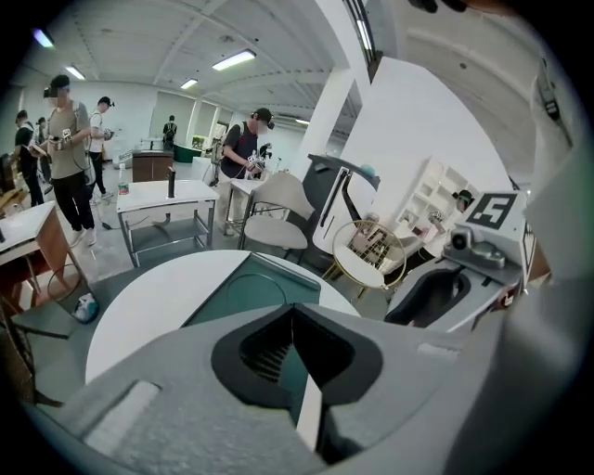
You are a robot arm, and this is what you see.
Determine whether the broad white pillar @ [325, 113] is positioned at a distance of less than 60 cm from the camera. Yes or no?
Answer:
No.
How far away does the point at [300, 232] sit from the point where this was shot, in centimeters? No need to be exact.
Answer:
109 cm.
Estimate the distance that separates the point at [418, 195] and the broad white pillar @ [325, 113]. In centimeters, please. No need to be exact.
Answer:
169 cm.
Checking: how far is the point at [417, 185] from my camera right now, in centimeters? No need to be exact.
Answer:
161 cm.
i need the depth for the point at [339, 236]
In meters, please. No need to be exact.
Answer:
1.19 m.
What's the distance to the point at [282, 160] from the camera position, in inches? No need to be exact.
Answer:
210 in.
